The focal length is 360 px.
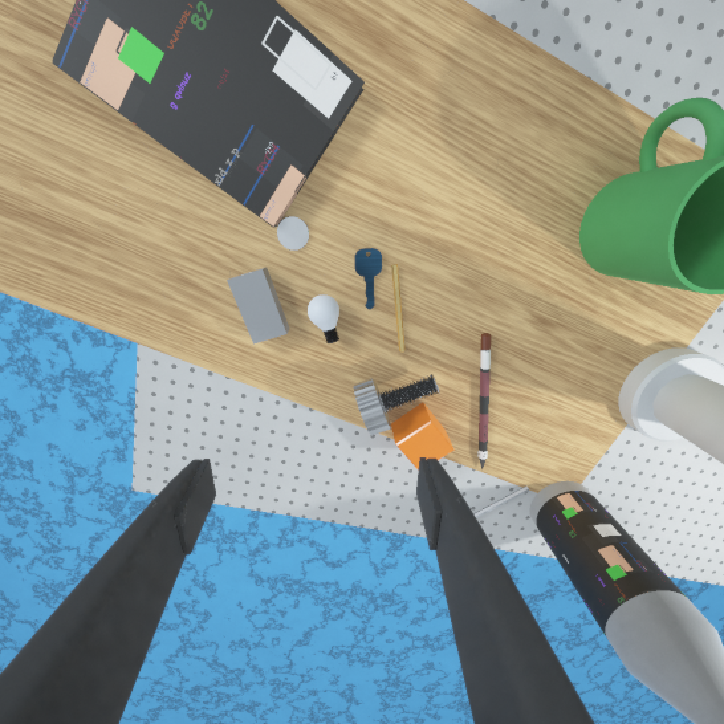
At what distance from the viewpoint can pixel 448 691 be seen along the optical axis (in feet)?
6.317

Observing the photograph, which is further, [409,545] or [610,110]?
[409,545]

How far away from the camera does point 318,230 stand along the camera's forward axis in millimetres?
293

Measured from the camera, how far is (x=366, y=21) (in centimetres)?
24.8

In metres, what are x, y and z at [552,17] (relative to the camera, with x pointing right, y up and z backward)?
(0.132, 0.239, -0.251)

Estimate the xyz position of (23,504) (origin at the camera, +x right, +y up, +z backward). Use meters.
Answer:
(-1.317, -0.552, -1.416)

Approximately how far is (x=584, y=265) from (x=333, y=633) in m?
1.998

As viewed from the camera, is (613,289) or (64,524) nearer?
(613,289)

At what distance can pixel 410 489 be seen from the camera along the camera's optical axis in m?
0.388

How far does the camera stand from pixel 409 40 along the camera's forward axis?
25.2 cm

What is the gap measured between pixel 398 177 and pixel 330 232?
0.221 ft

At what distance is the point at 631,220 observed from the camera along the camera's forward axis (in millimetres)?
247

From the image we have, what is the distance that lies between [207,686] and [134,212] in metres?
2.407

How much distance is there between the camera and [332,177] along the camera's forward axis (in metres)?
0.280

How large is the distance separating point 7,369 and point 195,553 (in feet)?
3.203

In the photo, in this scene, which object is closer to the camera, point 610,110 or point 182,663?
point 610,110

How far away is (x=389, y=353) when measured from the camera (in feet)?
1.092

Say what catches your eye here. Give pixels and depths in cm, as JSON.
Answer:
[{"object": "bolt", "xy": [387, 401], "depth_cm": 31.6}, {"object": "coin", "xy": [293, 234], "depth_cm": 29.2}, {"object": "block", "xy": [259, 305], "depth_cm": 29.6}, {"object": "bulb", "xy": [325, 316], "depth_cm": 29.2}, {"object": "pen", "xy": [484, 397], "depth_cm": 34.3}, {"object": "key", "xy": [369, 271], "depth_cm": 30.3}]
